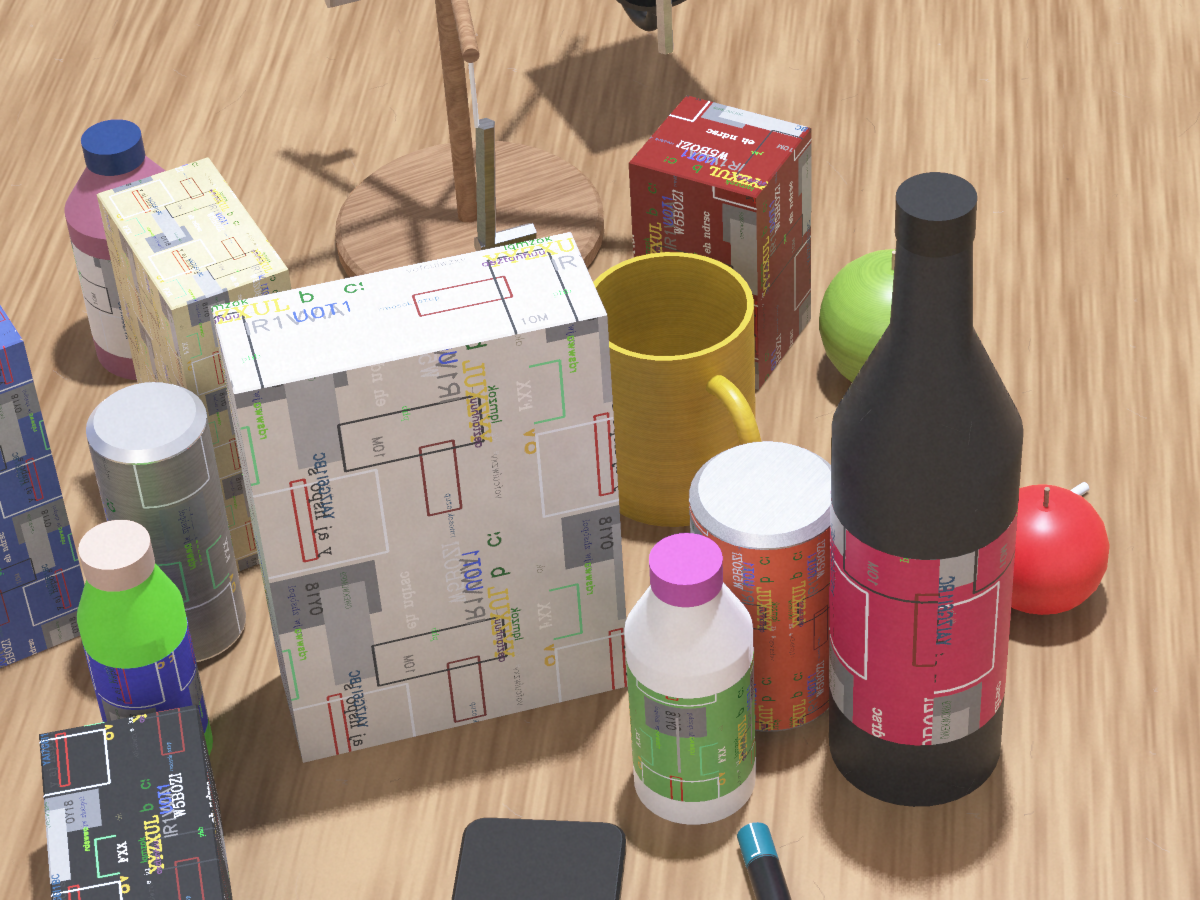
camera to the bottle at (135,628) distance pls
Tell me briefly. The bottle at (135,628) appears at a camera distance of 45.1 inches.
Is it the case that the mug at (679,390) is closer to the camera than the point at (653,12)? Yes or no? Yes
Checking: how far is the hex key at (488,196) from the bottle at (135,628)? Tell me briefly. The 3D distance between the hex key at (488,196) and the bottle at (135,628) comes to 11.0 inches.
